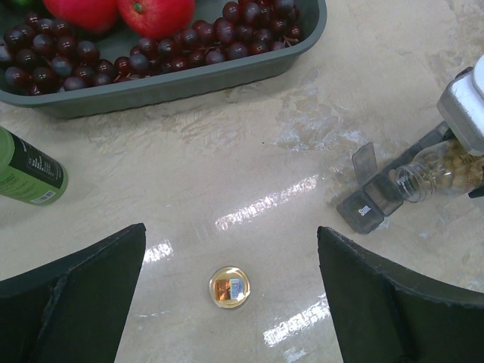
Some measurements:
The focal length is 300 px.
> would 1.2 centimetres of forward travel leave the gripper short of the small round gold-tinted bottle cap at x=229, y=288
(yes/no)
Yes.
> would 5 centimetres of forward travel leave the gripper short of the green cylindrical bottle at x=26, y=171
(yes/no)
Yes.
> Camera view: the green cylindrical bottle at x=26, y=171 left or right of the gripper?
Left.
